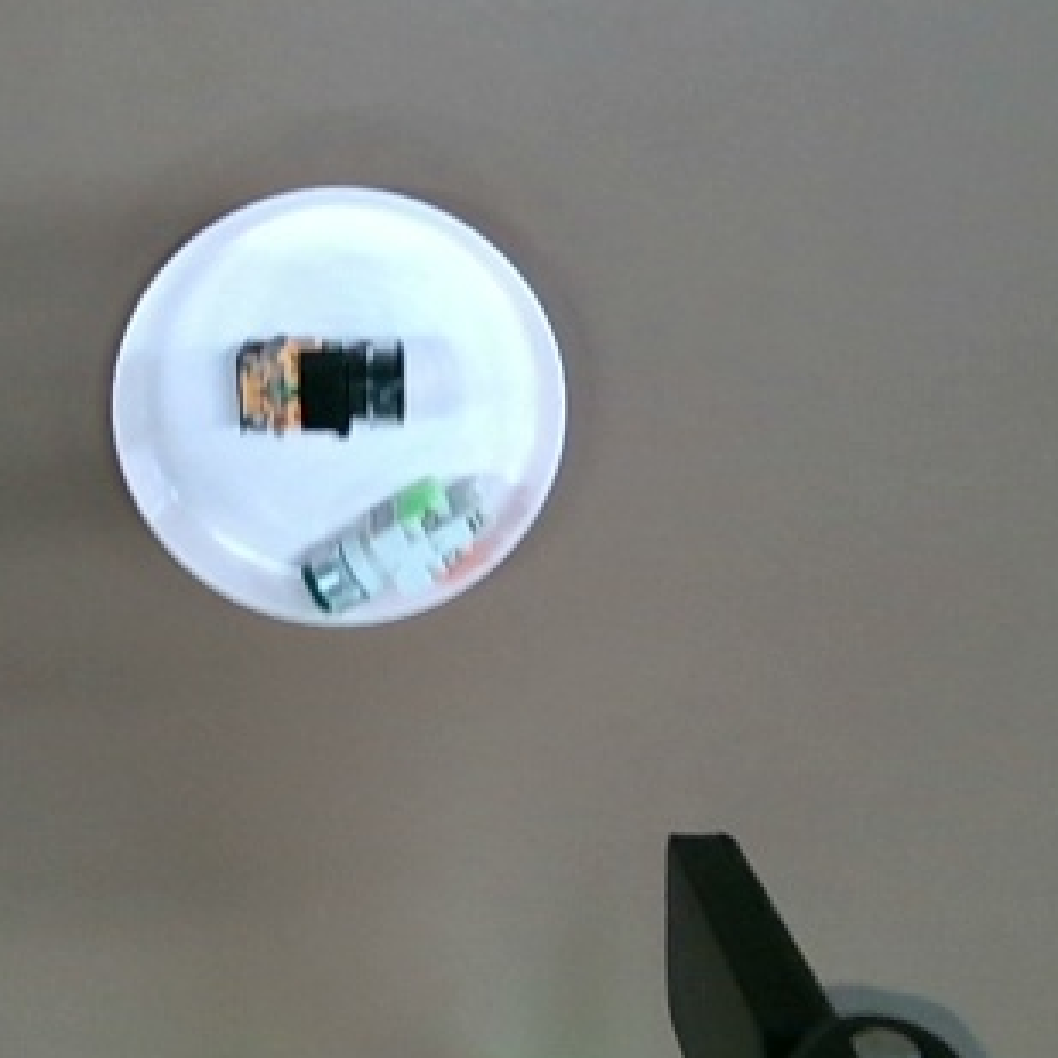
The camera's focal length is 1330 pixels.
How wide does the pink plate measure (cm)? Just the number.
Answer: 18.7
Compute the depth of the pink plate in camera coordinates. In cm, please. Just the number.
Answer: 54.1
